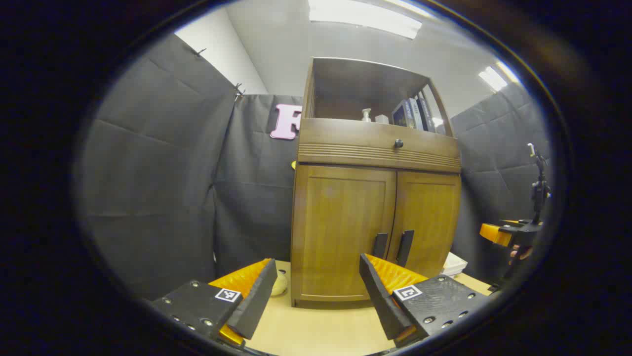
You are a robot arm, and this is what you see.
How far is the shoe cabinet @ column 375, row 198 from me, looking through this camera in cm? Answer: 40.2 cm
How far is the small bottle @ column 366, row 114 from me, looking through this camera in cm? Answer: 64.2 cm
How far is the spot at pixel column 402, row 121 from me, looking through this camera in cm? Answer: 60.0 cm
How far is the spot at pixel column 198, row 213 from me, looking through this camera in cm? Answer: 68.7 cm
